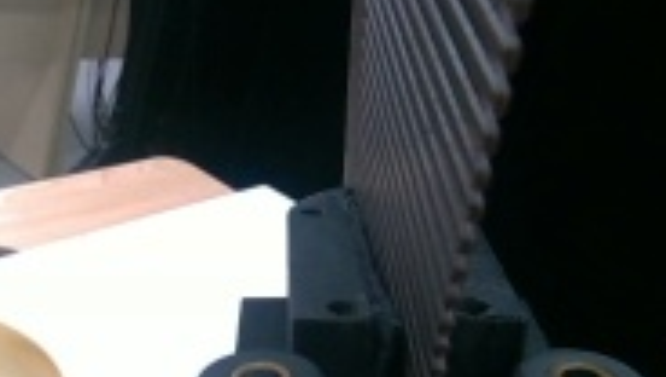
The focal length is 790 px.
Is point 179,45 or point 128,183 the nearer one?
point 128,183

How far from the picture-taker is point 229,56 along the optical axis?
59.75 inches

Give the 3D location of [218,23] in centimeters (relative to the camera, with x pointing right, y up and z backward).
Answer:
(-21.7, 30.8, -149.4)

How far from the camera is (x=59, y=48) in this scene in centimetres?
185.9

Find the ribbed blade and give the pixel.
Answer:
(432, 48)

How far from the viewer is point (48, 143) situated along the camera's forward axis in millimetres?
1926

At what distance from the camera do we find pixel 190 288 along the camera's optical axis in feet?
1.606

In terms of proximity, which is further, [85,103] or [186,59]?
[85,103]

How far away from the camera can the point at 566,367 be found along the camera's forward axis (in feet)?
0.258

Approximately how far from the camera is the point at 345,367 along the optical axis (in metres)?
0.085

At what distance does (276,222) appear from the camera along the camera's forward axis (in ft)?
1.985

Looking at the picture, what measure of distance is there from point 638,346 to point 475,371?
3.982ft

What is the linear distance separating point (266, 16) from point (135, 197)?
0.893 meters

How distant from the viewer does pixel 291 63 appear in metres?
1.434

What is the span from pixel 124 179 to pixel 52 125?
54.27 inches

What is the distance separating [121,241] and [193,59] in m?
1.044

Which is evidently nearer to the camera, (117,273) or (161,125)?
(117,273)

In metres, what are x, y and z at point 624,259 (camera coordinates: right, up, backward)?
(0.431, -0.106, -1.184)
